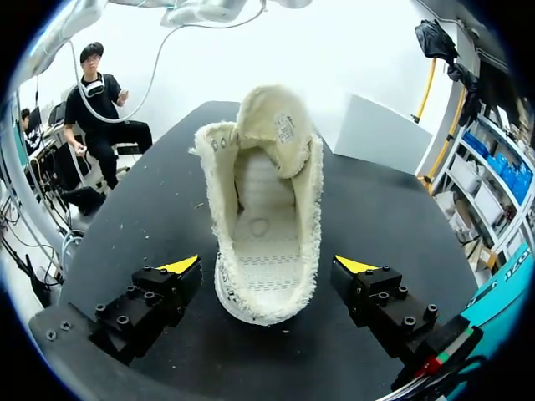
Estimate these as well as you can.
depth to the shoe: 8 inches.
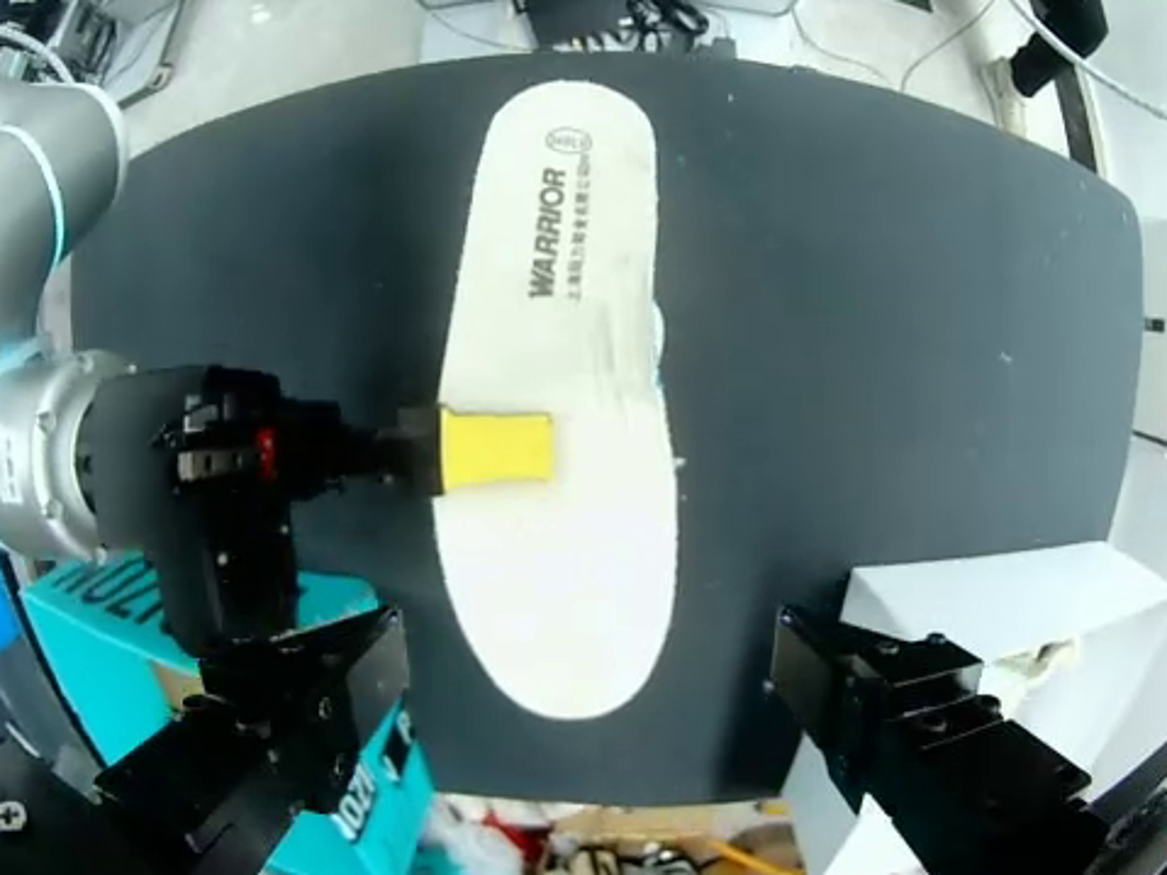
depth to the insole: 7 inches.
